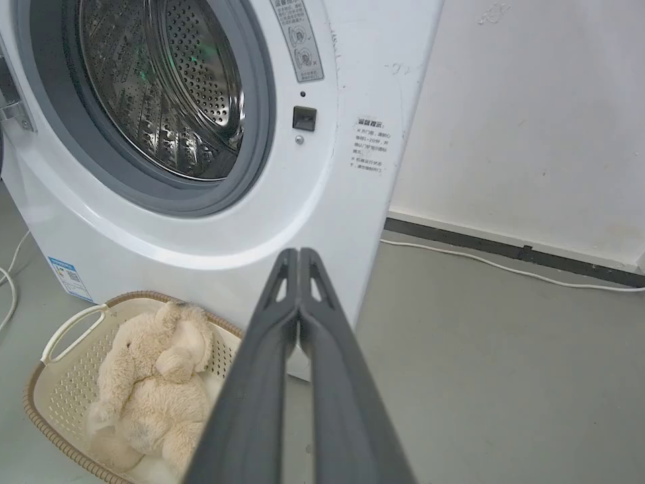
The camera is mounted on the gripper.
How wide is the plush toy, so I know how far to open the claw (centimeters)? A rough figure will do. 15 centimeters.
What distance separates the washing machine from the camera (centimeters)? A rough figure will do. 42 centimeters.
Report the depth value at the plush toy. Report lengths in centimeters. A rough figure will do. 45 centimeters.
